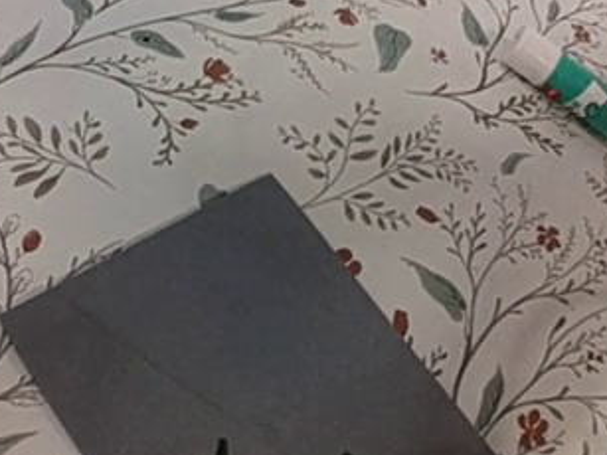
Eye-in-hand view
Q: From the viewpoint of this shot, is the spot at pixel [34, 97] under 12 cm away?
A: No
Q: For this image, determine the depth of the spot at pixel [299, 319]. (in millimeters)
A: It's 226 mm away.
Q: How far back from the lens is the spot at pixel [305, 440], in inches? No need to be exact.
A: I'd estimate 8 in.
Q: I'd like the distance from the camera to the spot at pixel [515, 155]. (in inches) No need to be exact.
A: That's 12 in.
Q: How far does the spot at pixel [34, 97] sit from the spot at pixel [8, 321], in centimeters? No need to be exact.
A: approx 9 cm
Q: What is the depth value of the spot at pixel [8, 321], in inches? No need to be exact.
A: It's about 7 in away.
